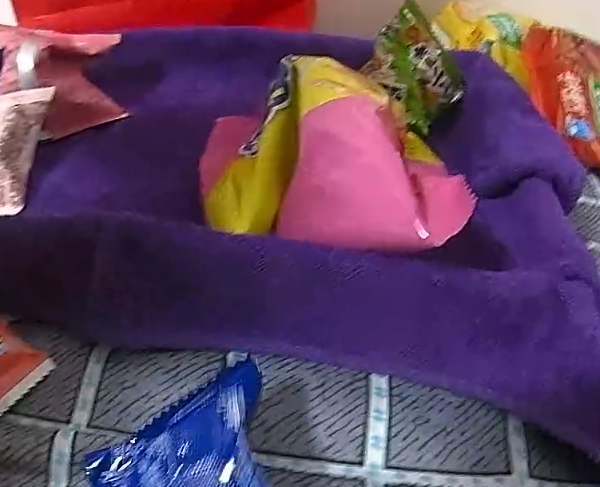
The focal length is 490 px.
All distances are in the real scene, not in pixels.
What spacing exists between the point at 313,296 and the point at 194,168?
0.362ft

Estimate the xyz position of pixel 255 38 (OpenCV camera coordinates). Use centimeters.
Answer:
(-2.4, -12.9, 28.7)

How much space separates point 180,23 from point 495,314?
30.2cm

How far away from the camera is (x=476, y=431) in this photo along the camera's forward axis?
0.127m

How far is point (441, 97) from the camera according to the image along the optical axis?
24.4 centimetres

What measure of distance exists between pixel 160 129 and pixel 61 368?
0.480 ft

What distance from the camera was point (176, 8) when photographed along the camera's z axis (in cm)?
31.9

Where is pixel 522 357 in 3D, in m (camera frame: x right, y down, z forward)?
(0.062, 0.028, 0.124)

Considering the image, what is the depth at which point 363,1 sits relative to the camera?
415mm

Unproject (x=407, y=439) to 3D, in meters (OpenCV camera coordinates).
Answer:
(0.030, 0.052, 0.124)

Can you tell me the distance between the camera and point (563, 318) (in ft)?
0.394

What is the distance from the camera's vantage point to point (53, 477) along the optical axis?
4.27 inches

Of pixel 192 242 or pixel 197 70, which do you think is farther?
pixel 197 70

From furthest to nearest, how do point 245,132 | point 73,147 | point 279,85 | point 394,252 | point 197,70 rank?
point 197,70 > point 73,147 > point 245,132 > point 279,85 > point 394,252

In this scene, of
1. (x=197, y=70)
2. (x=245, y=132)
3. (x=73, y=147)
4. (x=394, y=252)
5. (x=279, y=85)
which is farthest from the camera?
(x=197, y=70)

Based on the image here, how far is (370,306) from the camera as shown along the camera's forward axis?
0.130 m

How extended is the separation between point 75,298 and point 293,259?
6.6 cm

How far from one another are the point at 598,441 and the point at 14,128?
0.261 meters

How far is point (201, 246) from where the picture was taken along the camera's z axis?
0.130 m

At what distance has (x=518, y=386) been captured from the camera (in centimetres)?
12.6

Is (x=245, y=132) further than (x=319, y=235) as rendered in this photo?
Yes

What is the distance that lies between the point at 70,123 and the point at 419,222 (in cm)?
20.2

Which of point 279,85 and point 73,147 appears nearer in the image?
point 279,85
